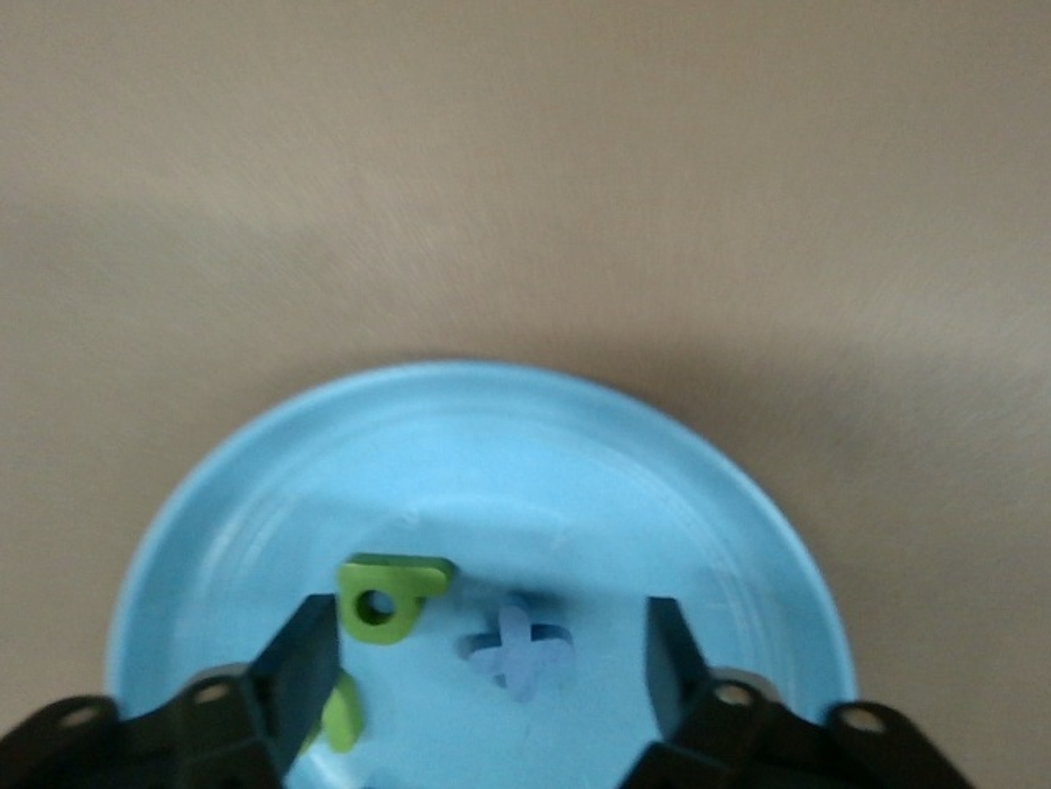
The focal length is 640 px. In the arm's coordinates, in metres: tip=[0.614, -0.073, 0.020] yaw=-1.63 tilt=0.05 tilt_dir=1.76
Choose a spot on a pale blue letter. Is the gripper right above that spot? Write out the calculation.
Pale blue letter: at (521, 646)
Where the gripper would land: (496, 617)
Offset right in the picture ~ 0.006 m
Offset up in the picture ~ -0.008 m
Picture right, in the arm's axes = (cos(yaw), sin(yaw)) = (cos(-1.63), sin(-1.63)) = (-0.059, -0.998)
Picture up, in the arm's axes = (-sin(yaw), cos(yaw)) = (0.998, -0.059)
Move = offset right * picture right + offset up * picture up = 0.006 * (-0.059, -0.998) + (-0.008) * (0.998, -0.059) = (-0.008, -0.006) m
Goal = tip + move = (0.614, -0.073) + (-0.008, -0.006) = (0.606, -0.079) m
Distance to move = sqrt((-0.008)**2 + (-0.006)**2) = 0.010 m
Lined up (within 0.02 m)? 0.010 < 0.02, so yes
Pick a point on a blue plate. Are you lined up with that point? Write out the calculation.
Blue plate: at (493, 477)
Where the gripper would land: (496, 617)
Offset right in the picture ~ 0.000 m
Offset up in the picture ~ 0.040 m
Picture right, in the arm's axes = (cos(yaw), sin(yaw)) = (cos(-1.63), sin(-1.63)) = (-0.059, -0.998)
Picture up, in the arm's axes = (-sin(yaw), cos(yaw)) = (0.998, -0.059)
Move = offset right * picture right + offset up * picture up = 0.000 * (-0.059, -0.998) + 0.040 * (0.998, -0.059) = (0.040, -0.002) m
Goal = tip + move = (0.614, -0.073) + (0.040, -0.002) = (0.654, -0.075) m
Distance to move = sqrt(0.040**2 + (-0.002)**2) = 0.040 m
Lined up (within 0.02 m)? 0.040 >= 0.02, so no
